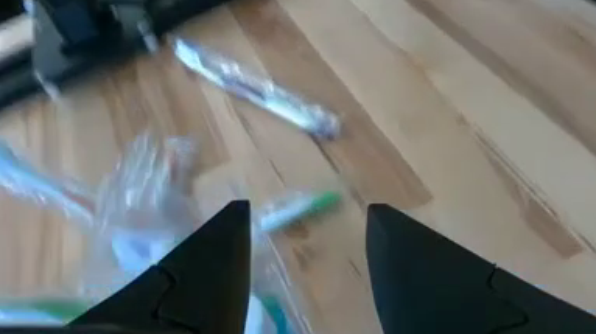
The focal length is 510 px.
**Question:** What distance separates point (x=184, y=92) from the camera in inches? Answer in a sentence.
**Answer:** Point (x=184, y=92) lies at roughly 16.7 inches from the camera.

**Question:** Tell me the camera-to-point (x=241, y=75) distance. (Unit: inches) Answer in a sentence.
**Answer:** Measured from the camera, point (x=241, y=75) is 16.2 inches away.

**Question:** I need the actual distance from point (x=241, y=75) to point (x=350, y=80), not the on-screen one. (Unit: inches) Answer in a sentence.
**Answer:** The straight-line distance between point (x=241, y=75) and point (x=350, y=80) is 3.6 inches.

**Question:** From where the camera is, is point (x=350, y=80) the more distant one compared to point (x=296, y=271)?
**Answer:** yes

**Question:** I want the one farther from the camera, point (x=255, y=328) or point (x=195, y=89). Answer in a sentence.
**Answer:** Of point (x=255, y=328) and point (x=195, y=89), the one sitting further away is point (x=195, y=89).

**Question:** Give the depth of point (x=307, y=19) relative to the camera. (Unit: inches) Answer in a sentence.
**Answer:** Point (x=307, y=19) is at a depth of 17.5 inches.

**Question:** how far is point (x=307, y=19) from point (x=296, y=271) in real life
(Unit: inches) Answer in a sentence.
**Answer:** Measured in 3D, the distance from point (x=296, y=271) to point (x=307, y=19) is 9.6 inches.

